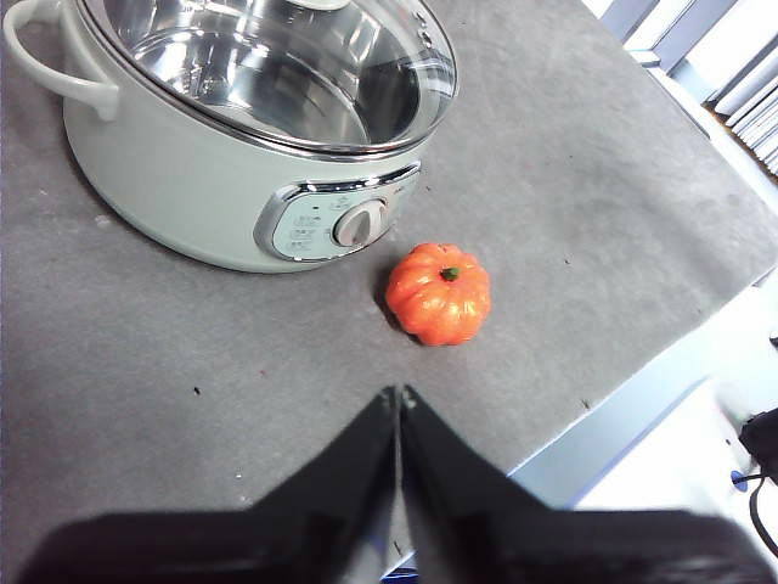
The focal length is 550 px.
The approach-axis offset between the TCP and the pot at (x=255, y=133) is 7.2in.
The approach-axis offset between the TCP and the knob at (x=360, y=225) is 9.4in.
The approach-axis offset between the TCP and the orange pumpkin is 11.0in.
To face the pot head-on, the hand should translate 2.9in left and 1.9in up.
